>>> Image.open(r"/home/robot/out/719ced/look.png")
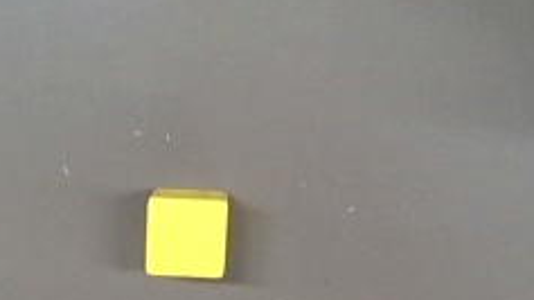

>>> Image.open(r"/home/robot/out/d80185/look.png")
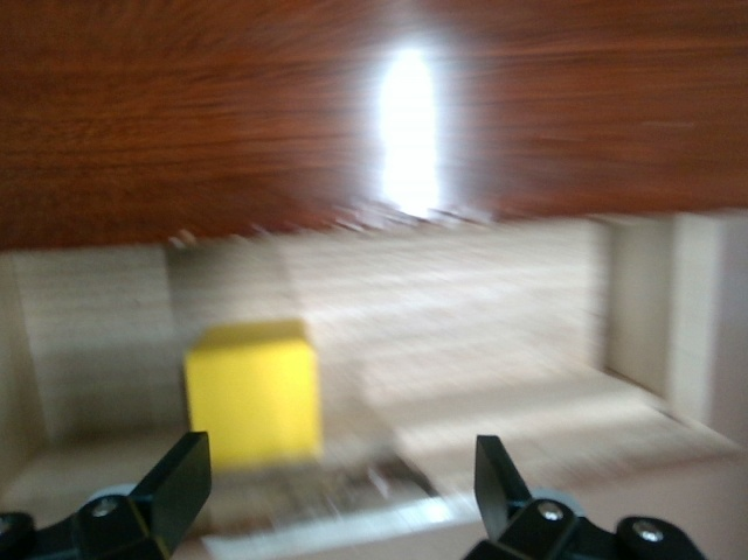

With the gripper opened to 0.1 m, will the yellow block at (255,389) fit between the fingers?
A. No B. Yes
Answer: B.
